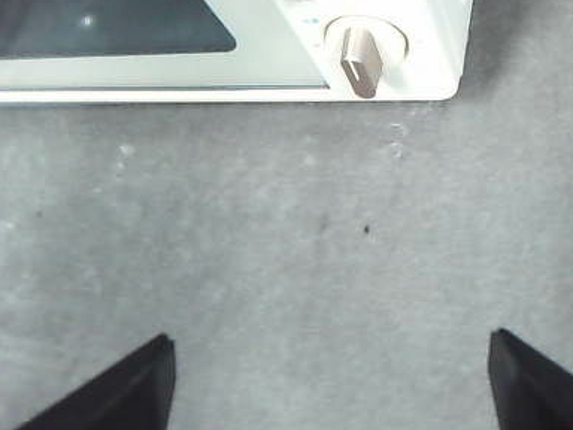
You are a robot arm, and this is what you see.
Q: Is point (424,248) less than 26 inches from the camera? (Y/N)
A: Y.
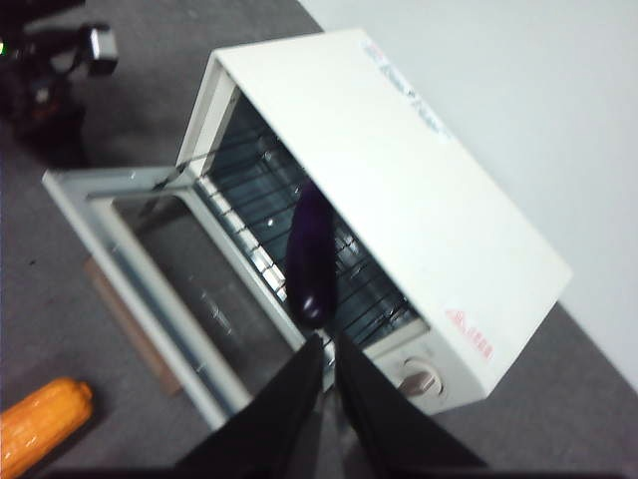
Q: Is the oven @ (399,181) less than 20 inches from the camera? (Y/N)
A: Y.
